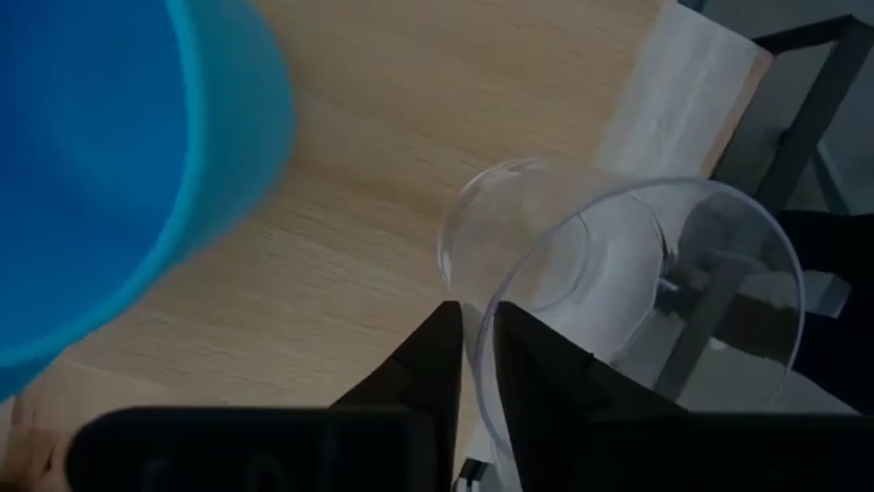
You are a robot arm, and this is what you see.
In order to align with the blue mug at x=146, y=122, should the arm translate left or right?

Left.

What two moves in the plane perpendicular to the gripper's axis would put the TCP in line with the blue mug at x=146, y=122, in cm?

Left by 10.1 centimetres, then up by 4.6 centimetres.

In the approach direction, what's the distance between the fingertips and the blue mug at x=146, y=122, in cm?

Approx. 4.3 centimetres.

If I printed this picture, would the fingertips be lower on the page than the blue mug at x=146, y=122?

Yes.

